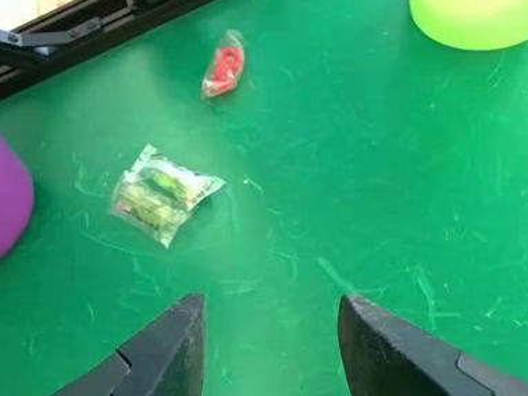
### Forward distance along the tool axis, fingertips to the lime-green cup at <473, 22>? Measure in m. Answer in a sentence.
The axial distance from the jaws to the lime-green cup at <473, 22> is 0.255m.

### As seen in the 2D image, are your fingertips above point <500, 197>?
No.

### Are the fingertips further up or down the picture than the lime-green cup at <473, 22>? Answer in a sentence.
In the picture, the fingertips appear further down.

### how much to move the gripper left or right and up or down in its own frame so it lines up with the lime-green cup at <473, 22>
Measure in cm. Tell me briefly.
Move 15.1cm right and 9.1cm up.

